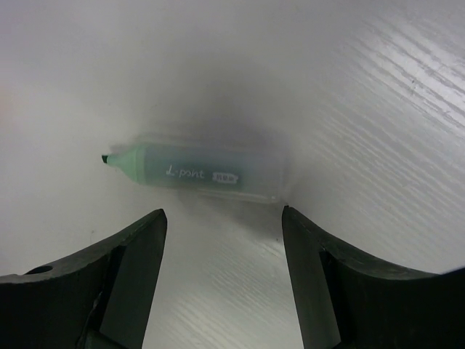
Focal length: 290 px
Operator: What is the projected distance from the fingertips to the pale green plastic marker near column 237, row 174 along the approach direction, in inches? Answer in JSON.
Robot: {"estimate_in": 0.5}
